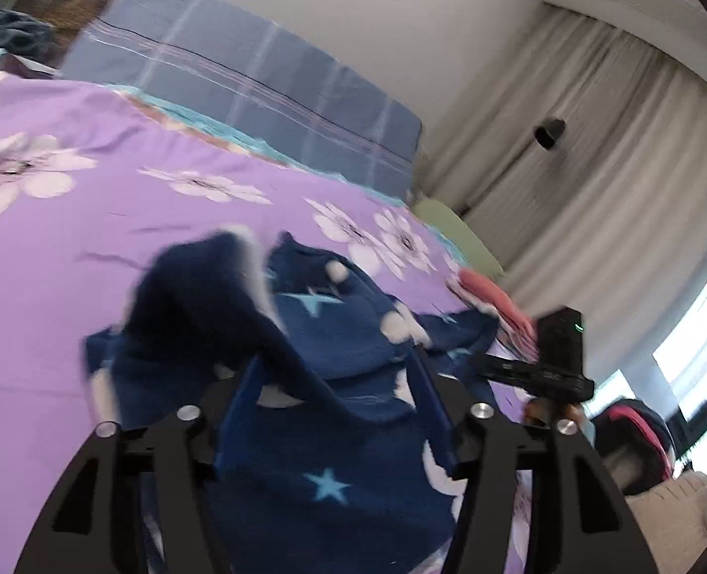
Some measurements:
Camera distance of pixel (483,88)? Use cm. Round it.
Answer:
138 cm
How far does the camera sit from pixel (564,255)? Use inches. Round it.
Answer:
43 in
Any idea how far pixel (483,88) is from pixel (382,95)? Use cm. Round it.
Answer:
77 cm
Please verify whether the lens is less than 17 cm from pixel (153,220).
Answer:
No
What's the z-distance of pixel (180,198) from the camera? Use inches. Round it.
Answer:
12 in
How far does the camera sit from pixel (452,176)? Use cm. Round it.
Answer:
154 cm
